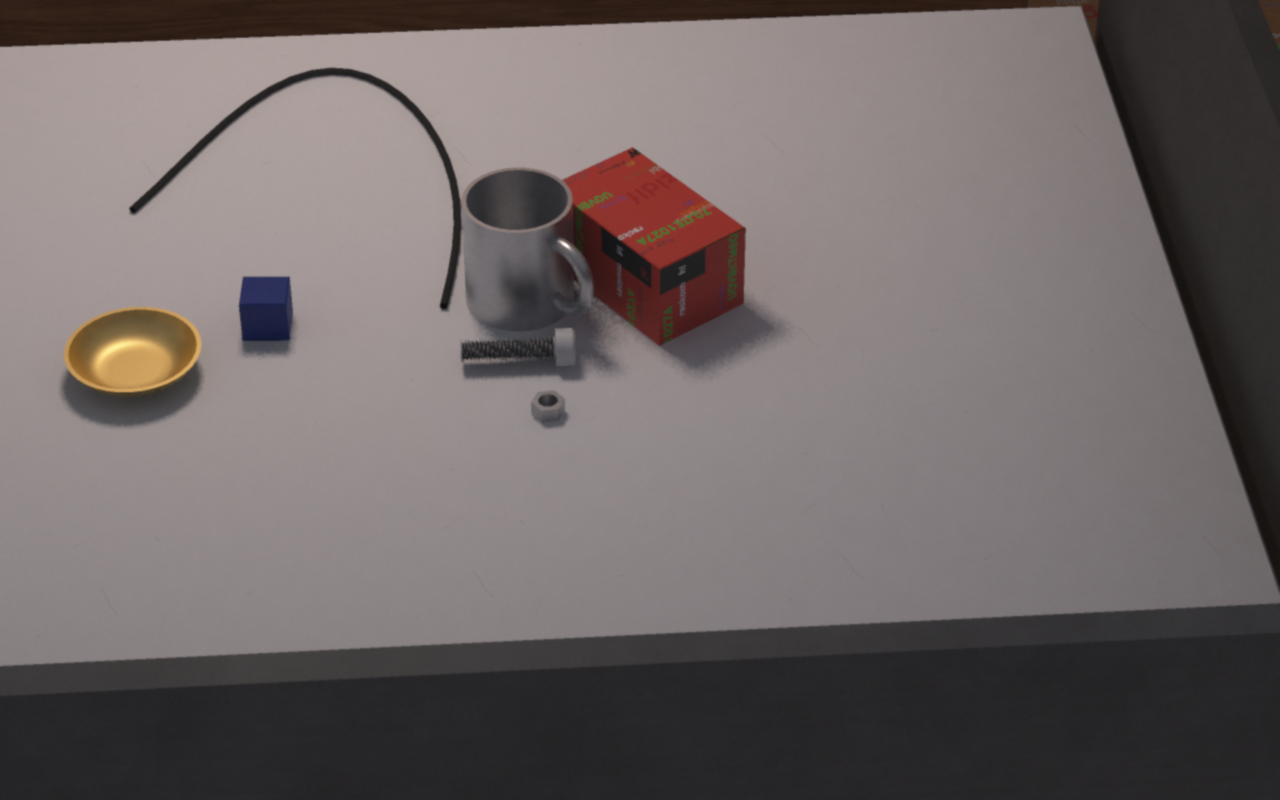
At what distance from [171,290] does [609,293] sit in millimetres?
300

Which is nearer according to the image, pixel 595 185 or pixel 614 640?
pixel 614 640

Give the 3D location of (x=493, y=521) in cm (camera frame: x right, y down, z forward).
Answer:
(-9.1, 7.6, 188.7)

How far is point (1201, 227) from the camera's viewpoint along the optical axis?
206.3 cm

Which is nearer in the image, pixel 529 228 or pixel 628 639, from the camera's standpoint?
pixel 628 639

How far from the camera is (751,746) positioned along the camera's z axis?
1467 millimetres

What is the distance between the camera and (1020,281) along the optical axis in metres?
2.076

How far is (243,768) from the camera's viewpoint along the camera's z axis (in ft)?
4.764

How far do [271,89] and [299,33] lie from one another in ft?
1.155

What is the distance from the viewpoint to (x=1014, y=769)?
1491mm

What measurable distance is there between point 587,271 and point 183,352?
273mm

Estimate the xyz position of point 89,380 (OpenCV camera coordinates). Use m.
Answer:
(-0.359, -0.013, 1.980)

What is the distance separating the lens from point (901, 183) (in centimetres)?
216.5

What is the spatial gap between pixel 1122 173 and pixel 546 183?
1.417 feet

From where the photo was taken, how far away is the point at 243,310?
2.008m

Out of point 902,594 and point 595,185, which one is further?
point 595,185

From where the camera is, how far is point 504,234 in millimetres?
1983

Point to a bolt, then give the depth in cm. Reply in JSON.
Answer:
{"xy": [525, 348], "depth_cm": 199.4}

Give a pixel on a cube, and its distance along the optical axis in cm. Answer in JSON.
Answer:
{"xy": [266, 308], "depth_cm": 200.7}
